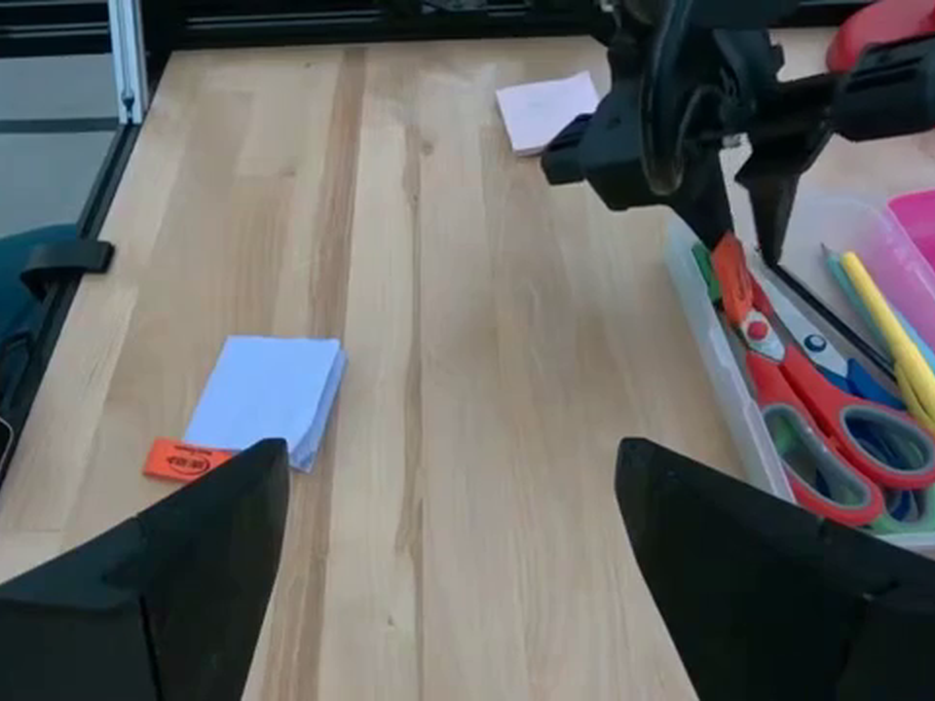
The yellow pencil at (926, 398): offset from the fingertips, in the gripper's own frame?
Move 26.1 cm to the right, 7.8 cm down and 19.4 cm forward.
